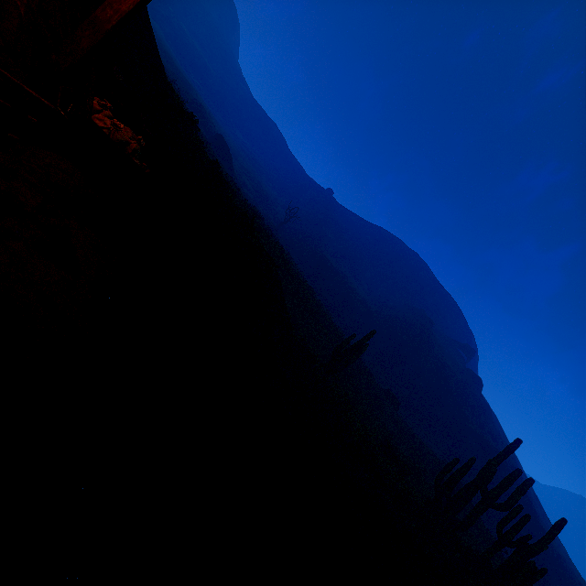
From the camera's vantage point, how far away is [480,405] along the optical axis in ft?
170

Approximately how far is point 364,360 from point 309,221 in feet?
133

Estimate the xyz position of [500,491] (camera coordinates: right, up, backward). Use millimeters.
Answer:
(9766, -9334, -13797)

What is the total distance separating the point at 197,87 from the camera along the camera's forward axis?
249 ft

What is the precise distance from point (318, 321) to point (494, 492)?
15931 mm

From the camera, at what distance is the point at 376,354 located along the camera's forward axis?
4719 cm

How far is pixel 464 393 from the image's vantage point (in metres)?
51.2

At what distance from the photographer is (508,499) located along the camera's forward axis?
13.5 meters

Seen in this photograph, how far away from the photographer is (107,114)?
449cm

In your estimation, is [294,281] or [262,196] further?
[262,196]

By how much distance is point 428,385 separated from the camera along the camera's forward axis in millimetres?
46906

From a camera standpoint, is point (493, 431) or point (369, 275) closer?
point (493, 431)

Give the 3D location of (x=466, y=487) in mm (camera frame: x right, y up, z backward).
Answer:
(8795, -9862, -14852)

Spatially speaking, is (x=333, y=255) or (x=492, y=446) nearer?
(x=492, y=446)

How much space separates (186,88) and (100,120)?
196ft

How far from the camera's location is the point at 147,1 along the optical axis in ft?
14.1

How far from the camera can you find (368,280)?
240 feet

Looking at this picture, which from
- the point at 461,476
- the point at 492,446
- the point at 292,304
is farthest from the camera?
the point at 492,446

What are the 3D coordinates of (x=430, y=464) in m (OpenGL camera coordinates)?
(12.48, -15.55, -26.53)

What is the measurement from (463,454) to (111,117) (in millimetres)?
49899

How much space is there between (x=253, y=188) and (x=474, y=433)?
195ft

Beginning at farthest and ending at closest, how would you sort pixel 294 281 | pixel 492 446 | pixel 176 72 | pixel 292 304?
pixel 176 72, pixel 492 446, pixel 294 281, pixel 292 304

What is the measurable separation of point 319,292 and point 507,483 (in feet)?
120
